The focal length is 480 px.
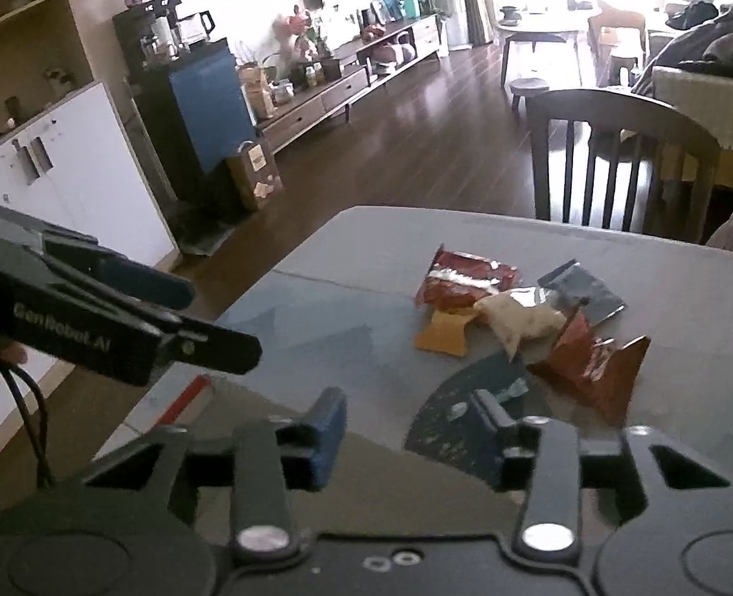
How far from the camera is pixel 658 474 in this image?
0.218ft

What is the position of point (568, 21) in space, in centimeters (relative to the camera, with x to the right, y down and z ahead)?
(143.7, -203.4, 289.2)

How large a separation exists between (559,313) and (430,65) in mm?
4200

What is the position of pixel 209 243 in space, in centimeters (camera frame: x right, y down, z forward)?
(-76.7, -26.2, 225.7)

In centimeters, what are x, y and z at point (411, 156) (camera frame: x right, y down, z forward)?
(24.5, -79.4, 262.5)

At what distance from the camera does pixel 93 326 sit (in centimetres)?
12.8

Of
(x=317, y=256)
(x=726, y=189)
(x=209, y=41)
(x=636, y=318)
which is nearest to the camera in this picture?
(x=636, y=318)

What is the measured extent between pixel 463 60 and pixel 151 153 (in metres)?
3.076

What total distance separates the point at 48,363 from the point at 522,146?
2.590m

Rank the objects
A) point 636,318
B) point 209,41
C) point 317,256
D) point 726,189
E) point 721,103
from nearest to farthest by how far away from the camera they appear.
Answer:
point 636,318, point 317,256, point 721,103, point 726,189, point 209,41

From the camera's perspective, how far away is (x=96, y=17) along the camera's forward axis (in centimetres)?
177.2

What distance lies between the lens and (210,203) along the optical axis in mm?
2330

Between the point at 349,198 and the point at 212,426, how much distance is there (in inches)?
82.39

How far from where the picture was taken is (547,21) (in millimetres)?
2947

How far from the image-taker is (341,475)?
1.156 ft

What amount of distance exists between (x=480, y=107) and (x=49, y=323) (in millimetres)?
3315

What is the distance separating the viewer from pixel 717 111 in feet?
4.390

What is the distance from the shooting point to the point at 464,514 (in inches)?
11.15

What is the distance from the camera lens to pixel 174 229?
2.232 metres

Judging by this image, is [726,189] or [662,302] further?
[726,189]

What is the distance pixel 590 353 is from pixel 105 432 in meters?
1.648

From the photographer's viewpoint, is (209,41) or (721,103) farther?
(209,41)

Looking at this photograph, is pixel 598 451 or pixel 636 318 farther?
pixel 636 318
